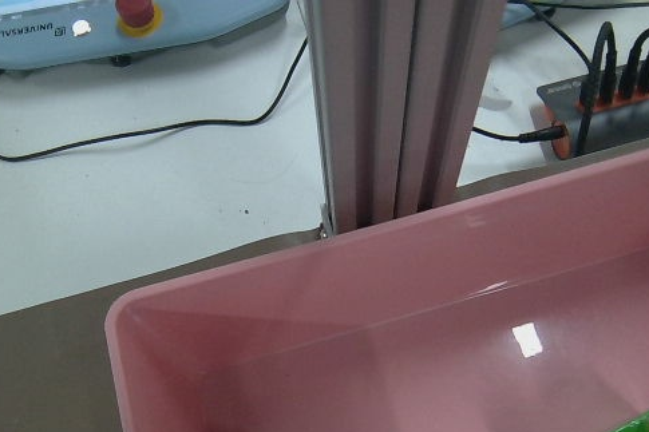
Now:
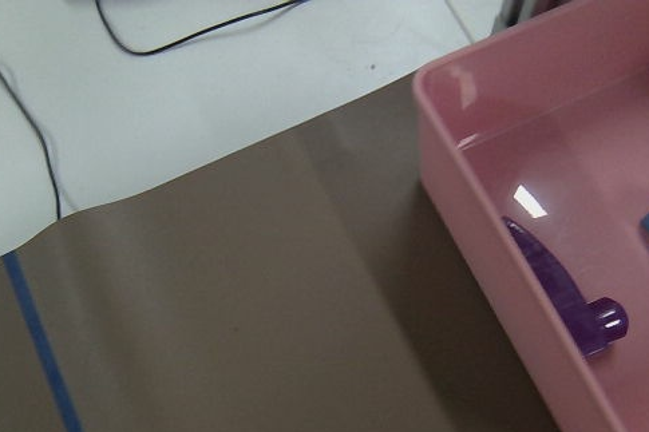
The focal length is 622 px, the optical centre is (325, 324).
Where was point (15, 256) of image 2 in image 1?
out of view
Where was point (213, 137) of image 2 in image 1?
[48, 268]
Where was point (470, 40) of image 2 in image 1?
hidden
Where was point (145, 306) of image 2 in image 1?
out of view
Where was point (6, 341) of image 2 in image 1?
out of view
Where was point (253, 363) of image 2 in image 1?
out of view
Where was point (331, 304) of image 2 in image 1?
out of view
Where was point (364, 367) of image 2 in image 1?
out of view
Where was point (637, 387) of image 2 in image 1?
out of view
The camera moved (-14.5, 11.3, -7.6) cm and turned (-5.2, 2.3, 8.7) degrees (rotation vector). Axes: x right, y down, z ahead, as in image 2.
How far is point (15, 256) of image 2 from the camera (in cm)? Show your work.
In image 1: out of view, so can't triangulate
Depth by eye ≈ 42.7 cm
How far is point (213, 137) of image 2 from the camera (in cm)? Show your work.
In image 1: (48, 268)
Lens distortion: small
Corrected for the turn = (48, 268) rotated by (5.2, -2.3, -8.7) degrees = (5, 255)
Parallax in x = 5 − 213 = -208 px
Pixels from centre = 5 − 325 = -320 px
Depth = (focal length × move right − pixels from centre × move ahead) ÷ parallax = (622 × (-14.5) − (-320) × (-7.6)) ÷ (-208) = (-9019 − 2432) ÷ (-208) = -11451 ÷ (-208) = 55.1 cm
